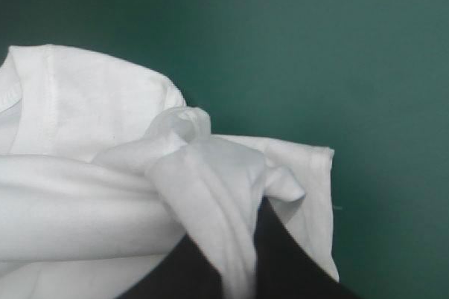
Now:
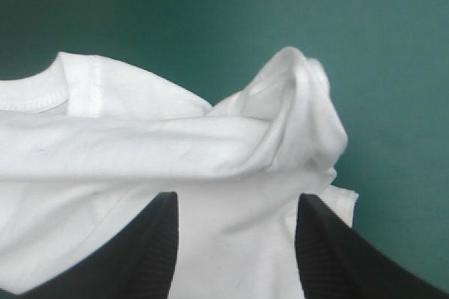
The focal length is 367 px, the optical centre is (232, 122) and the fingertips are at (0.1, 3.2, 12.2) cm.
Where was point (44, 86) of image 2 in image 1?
out of view
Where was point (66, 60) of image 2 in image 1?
[17, 55]
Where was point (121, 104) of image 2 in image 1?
[79, 91]
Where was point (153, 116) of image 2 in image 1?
[111, 99]
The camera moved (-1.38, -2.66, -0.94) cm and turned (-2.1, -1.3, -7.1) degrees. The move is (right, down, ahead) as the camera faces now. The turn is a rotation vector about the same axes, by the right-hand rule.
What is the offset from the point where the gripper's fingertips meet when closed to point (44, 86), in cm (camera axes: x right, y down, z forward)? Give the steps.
In image 1: out of view, so can't triangulate
Depth by eye ~ 25.4 cm
Right of the camera = (x - centre x) * depth / focal length = (44 - 232) * 25.4 / 367 = -13.0 cm
Down from the camera = (y - centre y) * depth / focal length = (86 - 122) * 25.4 / 367 = -2.5 cm
Offset = (right, down, depth) - fingertips = (-13.0, -2.5, 25.4) - (0.1, 3.2, 12.2) = (-13.1, -5.7, 13.2) cm
If I closed now, would that point be between the fingertips? no
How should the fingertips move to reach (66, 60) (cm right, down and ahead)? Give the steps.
In image 1: (17, 55)
Lens distortion: small
Without the rotation = (17, 55) rotated by (2.1, 1.3, 7.1) degrees = (37, 16)
Disparity in y = 16 - 60 = -44 px
Pixels from centre = 16 - 122 = -106 px
Depth = (focal length * move down - pixels from centre * move ahead) / disparity = (367 * (-2.66) - (-106) * (-0.94)) / (-44) = (-976.22 - 99.64) / (-44) = -1075.86 / (-44) = 24.5 cm
Right of the camera = (x - centre x) * depth / focal length = (66 - 232) * 24.5 / 367 = -11.1 cm
Down from the camera = (y - centre y) * depth / focal length = (60 - 122) * 24.5 / 367 = -4.1 cm
Offset = (right, down, depth) - fingertips = (-11.1, -4.1, 24.5) - (0.1, 3.2, 12.2) = (-11.2, -7.3, 12.3) cm
If I closed now, would that point be between the fingertips? no
